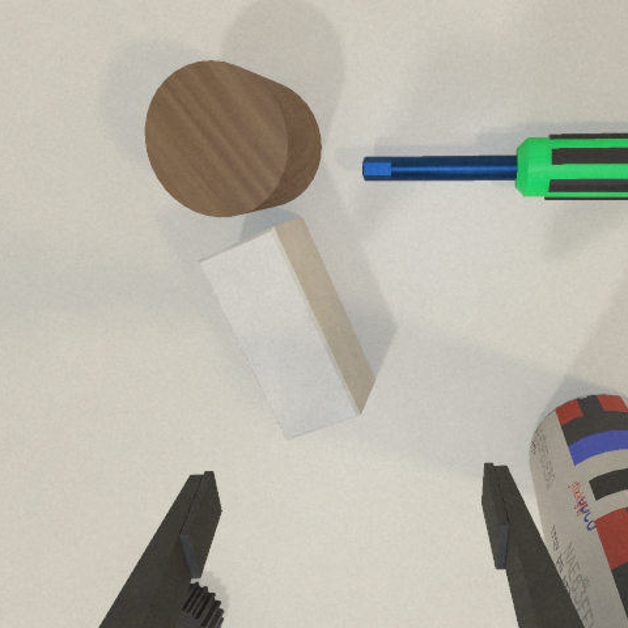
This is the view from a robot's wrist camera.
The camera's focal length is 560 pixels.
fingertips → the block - 6.4 centimeters
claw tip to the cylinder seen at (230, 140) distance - 10.7 centimeters
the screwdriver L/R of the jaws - right
